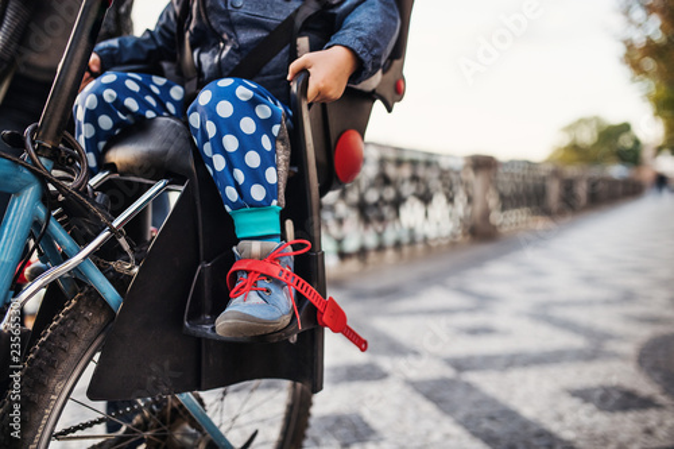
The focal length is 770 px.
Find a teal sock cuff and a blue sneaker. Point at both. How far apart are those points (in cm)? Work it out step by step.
Teal sock cuff: pixel (256, 221), depth ≈ 94.1 cm
Blue sneaker: pixel (258, 294), depth ≈ 91.8 cm
Gap in the image plane ≈ 8.7 cm
Depth gap = 94.1 - 91.8 = 2.3 cm
Straight-line distance = sqrt(gap in the image plane^2 + depth gap^2) = sqrt(8.7^2 + 2.3^2) = 9.0 cm
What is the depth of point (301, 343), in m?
1.018
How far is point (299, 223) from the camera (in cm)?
98.9
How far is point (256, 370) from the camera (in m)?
1.015
